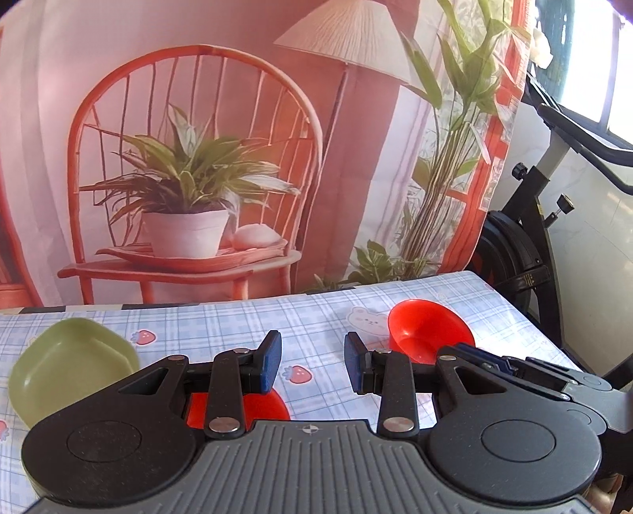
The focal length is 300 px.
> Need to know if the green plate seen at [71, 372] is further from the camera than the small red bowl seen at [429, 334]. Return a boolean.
False
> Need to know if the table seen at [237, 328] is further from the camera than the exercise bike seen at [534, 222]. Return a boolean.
False
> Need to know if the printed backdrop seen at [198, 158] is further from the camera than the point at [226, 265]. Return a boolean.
False
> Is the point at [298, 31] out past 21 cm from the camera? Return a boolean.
True
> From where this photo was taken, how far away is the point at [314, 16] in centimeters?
About 30.7 cm.
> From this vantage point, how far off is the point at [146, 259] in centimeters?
About 44.8 cm.
